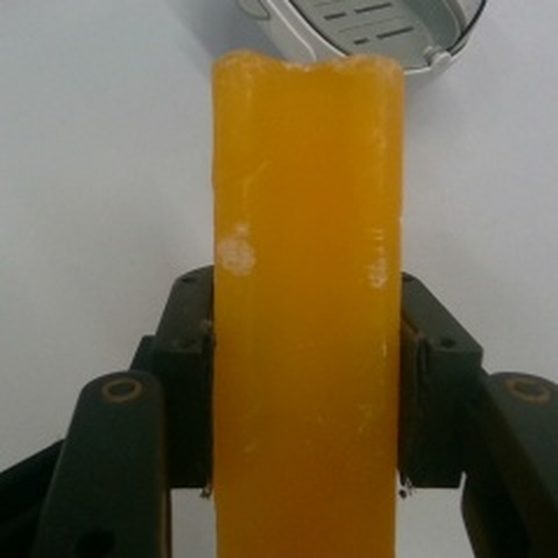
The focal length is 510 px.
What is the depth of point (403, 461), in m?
0.082
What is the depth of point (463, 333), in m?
0.079
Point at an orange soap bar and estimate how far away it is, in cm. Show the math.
Location: (308, 119)
Endpoints: (215, 304), (398, 304)
Apparent size = 398 - 215 = 183 px
Real size: about 3.0 cm
Depth = focal length * real size / apparent size = 510 * 3.0 / 183 = 8.4 cm
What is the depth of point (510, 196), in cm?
24.0
